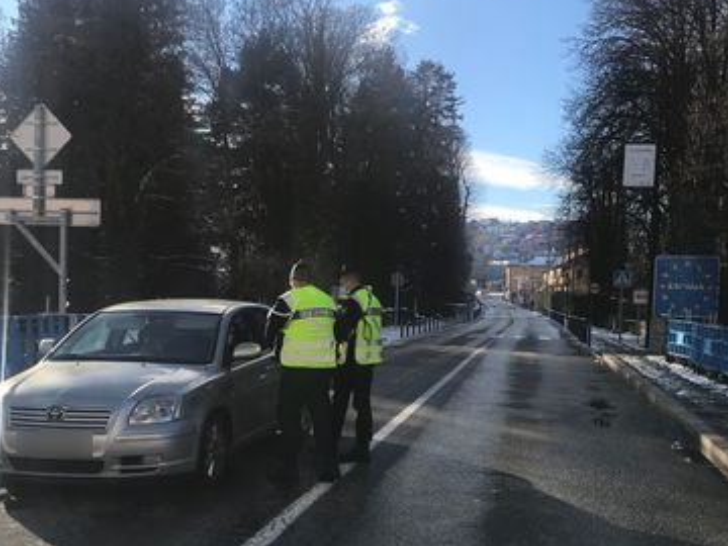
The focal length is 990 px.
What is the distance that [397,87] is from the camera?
5577 cm

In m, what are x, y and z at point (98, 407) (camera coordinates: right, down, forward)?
(-1.96, 0.99, 7.36)

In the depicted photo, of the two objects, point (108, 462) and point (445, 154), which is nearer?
point (108, 462)

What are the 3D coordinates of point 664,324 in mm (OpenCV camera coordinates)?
(9664, 1659, 31514)

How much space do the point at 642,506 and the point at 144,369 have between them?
422cm

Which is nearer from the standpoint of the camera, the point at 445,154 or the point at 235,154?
the point at 235,154

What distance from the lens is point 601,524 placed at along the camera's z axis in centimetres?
727

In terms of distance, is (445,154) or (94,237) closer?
(94,237)

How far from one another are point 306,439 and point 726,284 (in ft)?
75.3

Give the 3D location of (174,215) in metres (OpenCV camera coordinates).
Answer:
(-8.17, -2.48, 43.42)

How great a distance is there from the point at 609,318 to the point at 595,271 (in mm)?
5581

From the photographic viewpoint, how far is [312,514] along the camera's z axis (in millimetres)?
7308

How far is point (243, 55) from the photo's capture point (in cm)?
5054

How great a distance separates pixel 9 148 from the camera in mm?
42827

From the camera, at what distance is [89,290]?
3935cm

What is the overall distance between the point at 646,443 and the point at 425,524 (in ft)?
17.5

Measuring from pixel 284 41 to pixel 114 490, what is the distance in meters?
45.1

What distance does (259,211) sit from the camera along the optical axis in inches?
1974

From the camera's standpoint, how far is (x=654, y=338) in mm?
33316

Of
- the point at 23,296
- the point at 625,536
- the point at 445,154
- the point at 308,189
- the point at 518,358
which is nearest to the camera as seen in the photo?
the point at 625,536

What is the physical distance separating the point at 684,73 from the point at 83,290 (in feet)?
77.7

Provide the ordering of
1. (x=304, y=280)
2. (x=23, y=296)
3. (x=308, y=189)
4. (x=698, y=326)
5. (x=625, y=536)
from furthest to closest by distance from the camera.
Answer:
(x=308, y=189), (x=23, y=296), (x=698, y=326), (x=304, y=280), (x=625, y=536)

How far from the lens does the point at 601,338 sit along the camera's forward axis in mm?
46065
